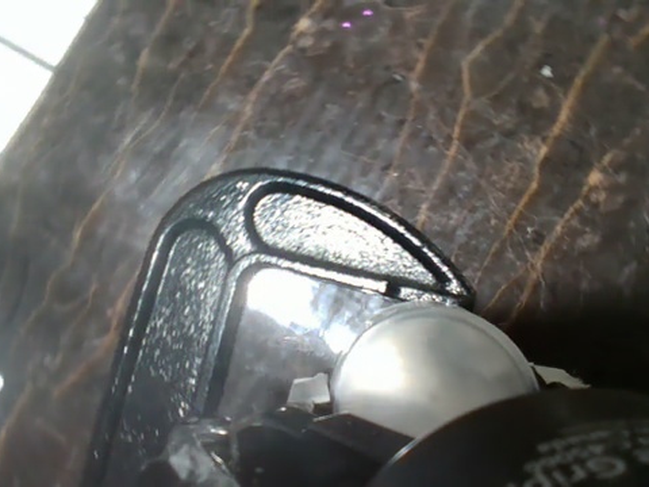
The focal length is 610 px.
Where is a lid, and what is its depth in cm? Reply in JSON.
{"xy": [433, 368], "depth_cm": 19.2}
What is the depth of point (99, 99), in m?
0.283
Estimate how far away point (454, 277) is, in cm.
24.9
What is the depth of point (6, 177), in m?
0.282
